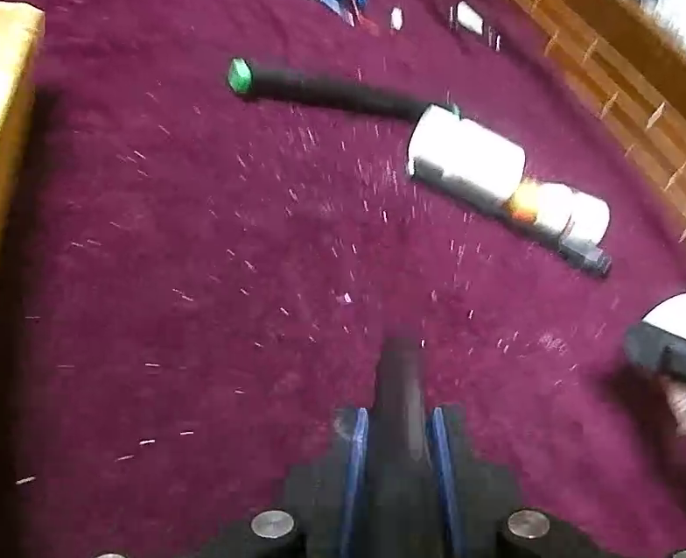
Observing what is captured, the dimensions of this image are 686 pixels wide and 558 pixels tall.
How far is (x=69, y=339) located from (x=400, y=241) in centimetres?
13.5

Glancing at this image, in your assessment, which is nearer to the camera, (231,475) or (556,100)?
(231,475)

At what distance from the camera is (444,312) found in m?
0.209

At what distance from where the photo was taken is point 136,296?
16.1cm

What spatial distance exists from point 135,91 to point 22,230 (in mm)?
90

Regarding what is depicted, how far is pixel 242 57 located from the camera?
0.262m

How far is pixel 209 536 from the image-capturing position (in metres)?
0.127

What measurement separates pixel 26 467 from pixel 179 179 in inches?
4.66

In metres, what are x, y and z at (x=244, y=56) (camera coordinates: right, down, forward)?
(-0.053, -0.115, 0.263)

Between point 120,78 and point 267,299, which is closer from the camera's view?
point 267,299

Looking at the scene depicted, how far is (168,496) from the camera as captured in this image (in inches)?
5.12

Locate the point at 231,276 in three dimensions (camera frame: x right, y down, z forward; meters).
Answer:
(-0.038, -0.001, 0.181)

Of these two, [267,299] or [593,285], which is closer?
[267,299]

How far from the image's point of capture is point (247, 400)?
15.6 cm

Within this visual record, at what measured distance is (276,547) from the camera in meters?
0.071

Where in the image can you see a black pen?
(401, 408)

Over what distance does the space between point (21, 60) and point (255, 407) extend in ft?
0.473

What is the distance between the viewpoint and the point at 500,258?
24.2cm
